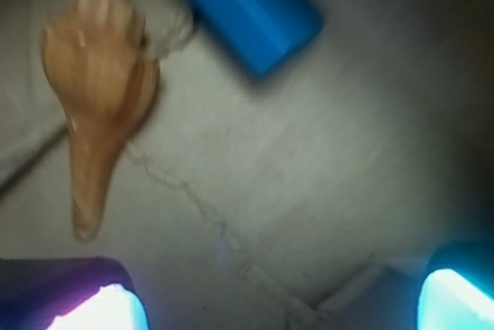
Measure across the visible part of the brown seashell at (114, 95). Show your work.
Actual span ~ 2.8 cm
Edges: (63, 105), (158, 87)
Span in the image = sqrt((158 - 63)**2 + (105 - 87)**2) = 97 px
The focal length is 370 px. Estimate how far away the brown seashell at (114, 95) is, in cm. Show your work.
Distance from the camera = focal length * actual span / span in the image = 370 * 2.8 / 97 = 10.7 cm
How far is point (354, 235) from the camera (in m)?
0.130
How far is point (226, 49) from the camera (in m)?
0.129
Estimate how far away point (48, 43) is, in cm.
9.7
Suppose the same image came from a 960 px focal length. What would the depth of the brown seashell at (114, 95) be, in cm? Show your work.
Distance from the camera = focal length * actual span / span in the image = 960 * 2.8 / 97 = 27.7 cm
